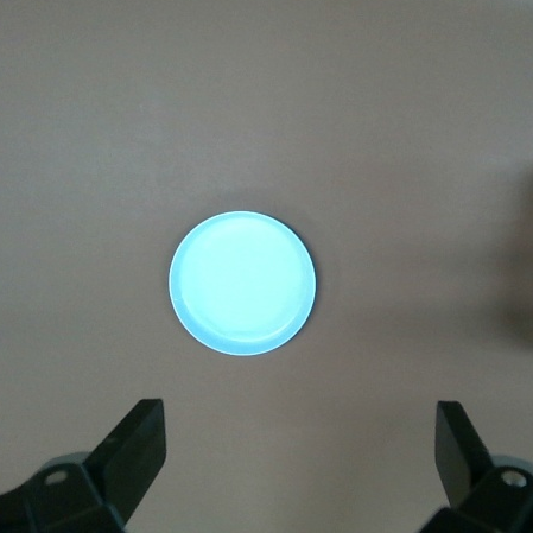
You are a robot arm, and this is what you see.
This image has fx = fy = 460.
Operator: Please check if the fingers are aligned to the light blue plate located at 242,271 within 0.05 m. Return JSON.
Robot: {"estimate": false}
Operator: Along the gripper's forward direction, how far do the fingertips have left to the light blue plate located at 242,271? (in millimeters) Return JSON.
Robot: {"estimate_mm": 434}
